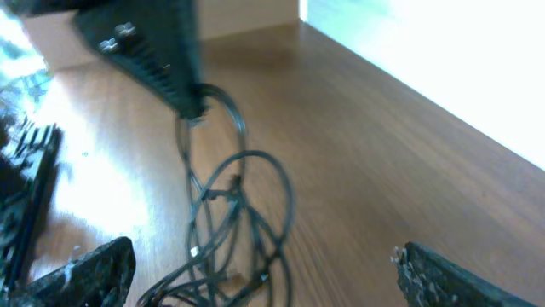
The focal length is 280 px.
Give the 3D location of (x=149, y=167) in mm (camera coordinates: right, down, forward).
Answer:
(-209, 25, 477)

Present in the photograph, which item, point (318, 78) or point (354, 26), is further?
point (354, 26)

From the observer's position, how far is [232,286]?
1.054 feet

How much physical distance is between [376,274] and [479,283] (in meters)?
0.29

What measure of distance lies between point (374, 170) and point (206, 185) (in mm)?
269

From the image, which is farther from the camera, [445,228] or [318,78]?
[318,78]

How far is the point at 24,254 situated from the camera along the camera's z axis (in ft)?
1.20

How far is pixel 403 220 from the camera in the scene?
37.3cm

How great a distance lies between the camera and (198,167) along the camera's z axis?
47.0 cm

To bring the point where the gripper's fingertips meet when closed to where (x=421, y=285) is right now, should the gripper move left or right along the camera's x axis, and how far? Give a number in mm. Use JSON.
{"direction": "right", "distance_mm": 46}

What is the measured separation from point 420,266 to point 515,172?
479mm

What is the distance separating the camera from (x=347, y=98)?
0.60 m

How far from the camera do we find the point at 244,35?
3.030 feet

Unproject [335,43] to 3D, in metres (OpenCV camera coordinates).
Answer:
(0.197, -0.328, 0.827)

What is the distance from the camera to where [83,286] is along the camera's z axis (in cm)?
6.9

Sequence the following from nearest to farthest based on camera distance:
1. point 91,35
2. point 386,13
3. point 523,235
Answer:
point 91,35
point 523,235
point 386,13

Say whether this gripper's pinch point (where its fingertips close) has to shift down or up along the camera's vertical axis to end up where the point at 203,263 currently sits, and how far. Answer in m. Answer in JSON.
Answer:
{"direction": "down", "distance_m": 0.102}

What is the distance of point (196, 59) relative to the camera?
0.562 ft

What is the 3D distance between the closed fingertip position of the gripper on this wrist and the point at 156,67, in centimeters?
13.5

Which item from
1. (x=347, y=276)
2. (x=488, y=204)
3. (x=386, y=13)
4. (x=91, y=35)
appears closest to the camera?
(x=91, y=35)

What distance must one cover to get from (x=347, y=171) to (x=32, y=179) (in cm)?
50.6

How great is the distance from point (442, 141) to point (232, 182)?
37.5 cm

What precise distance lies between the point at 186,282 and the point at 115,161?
280 millimetres

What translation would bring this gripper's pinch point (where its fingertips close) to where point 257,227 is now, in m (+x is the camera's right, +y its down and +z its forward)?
(-0.017, 0.066, 0.284)

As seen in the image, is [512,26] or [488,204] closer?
[488,204]

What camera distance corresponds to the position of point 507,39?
0.43 m

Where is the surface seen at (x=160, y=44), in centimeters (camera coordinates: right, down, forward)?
(-6.0, -5.9, 14.9)
